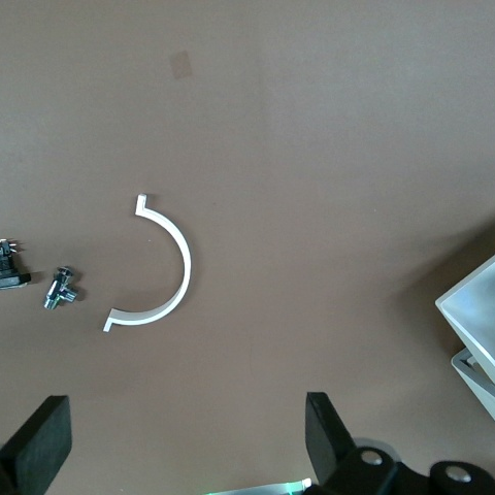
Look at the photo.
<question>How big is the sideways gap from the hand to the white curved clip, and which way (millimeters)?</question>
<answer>124 mm left</answer>
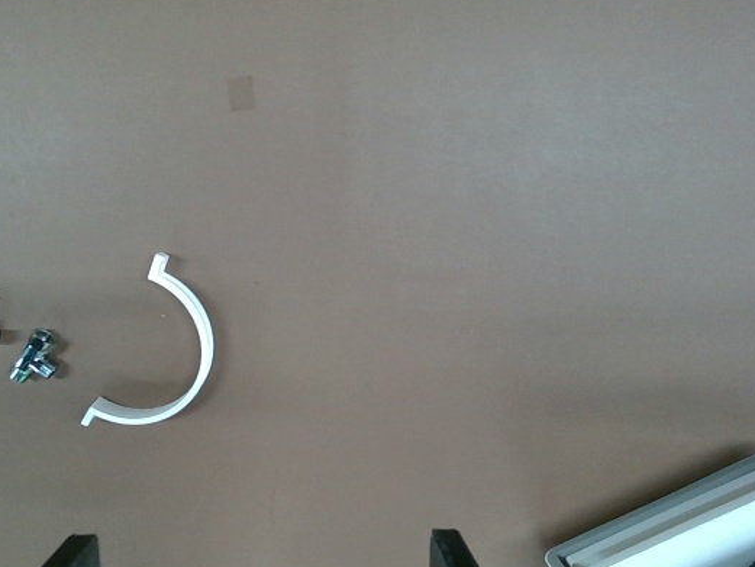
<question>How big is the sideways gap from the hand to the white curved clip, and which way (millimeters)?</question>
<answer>192 mm left</answer>
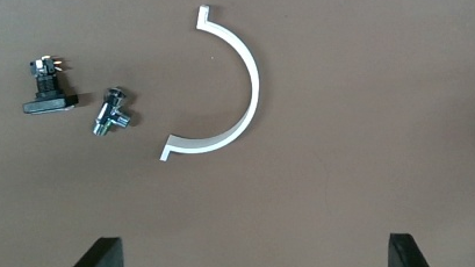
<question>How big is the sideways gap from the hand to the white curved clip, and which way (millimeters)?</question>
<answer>115 mm left</answer>
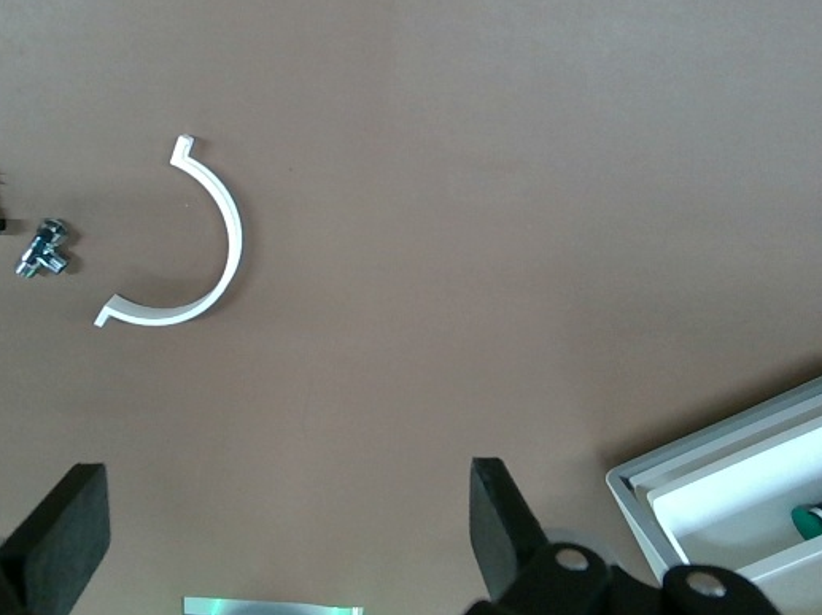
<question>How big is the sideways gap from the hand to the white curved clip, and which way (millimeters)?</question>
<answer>183 mm left</answer>
